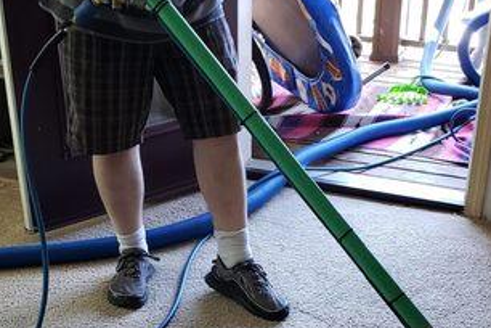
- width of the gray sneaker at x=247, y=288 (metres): 0.11
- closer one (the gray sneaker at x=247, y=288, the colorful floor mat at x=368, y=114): gray sneaker
